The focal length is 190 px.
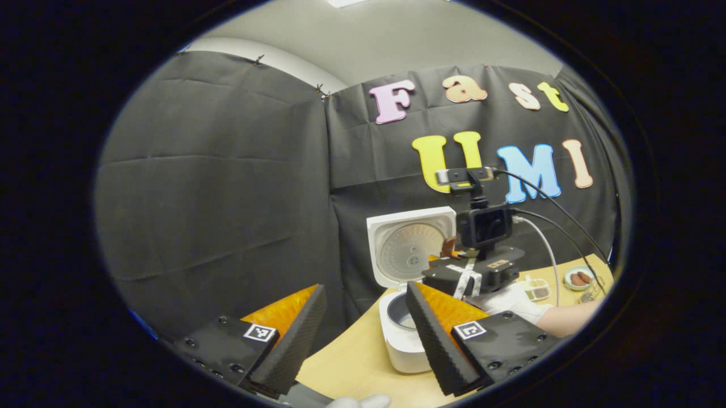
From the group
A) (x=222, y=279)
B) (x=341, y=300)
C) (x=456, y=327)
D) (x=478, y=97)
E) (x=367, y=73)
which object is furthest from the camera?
(x=367, y=73)

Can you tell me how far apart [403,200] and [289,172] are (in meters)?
0.618

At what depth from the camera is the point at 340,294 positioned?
3.304 ft

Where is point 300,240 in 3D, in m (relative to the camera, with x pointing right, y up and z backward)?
(-0.315, -0.196, -0.861)

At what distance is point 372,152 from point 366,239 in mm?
571

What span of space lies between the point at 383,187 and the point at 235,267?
0.855m

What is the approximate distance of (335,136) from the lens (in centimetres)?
110.9

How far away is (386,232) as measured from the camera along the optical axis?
1.544ft

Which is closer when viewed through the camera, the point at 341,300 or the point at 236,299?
the point at 236,299

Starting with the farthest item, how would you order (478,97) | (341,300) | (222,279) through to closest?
1. (341,300)
2. (478,97)
3. (222,279)

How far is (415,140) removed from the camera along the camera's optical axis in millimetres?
873

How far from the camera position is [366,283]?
108.6 centimetres

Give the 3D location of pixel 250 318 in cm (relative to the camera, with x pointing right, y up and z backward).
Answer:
(-6.8, -7.7, -7.3)

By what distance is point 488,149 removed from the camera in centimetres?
71.7

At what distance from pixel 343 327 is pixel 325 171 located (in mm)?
1172

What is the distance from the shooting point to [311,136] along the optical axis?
1.013 meters

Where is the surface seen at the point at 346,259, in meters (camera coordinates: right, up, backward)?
(-0.105, -0.382, -1.102)

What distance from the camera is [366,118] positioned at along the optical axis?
101.6 cm

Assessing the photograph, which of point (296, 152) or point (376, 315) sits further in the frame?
point (296, 152)

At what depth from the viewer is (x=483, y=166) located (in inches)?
29.13

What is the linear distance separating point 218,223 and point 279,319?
0.681 metres

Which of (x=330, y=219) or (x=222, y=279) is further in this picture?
(x=330, y=219)

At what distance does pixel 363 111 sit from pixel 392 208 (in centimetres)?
73.2
